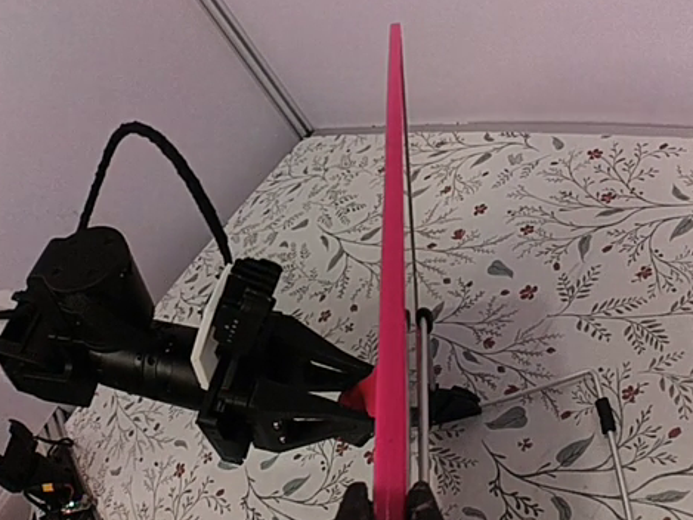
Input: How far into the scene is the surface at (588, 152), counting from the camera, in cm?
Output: 50.5 centimeters
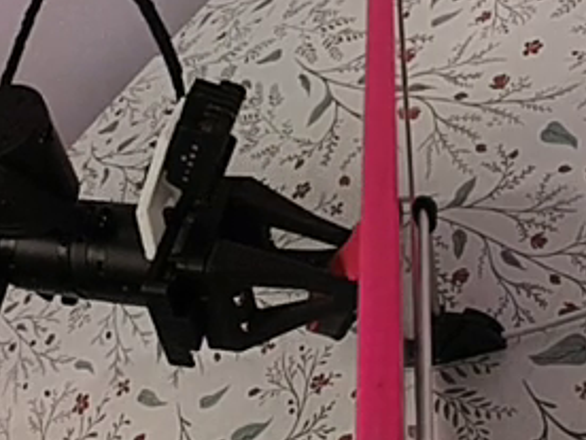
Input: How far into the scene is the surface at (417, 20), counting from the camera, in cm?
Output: 62.7 centimeters
